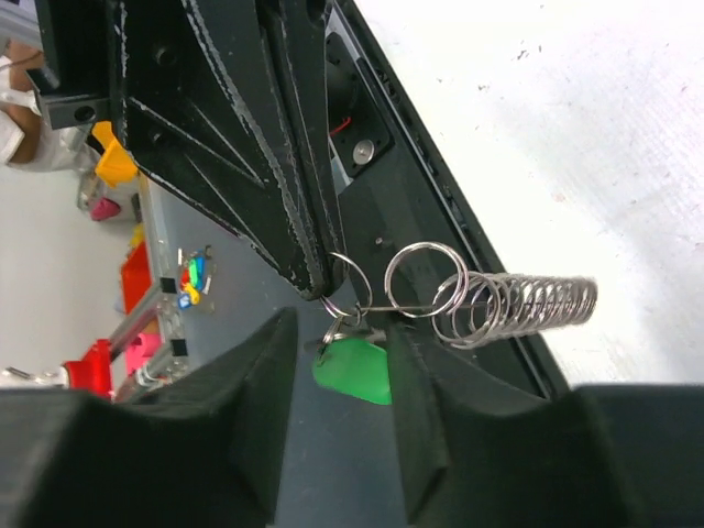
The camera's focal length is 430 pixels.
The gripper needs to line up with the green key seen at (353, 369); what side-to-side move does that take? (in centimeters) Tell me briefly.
About 0.4 centimeters right.
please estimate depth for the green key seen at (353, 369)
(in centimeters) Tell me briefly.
About 13.4 centimeters from the camera.
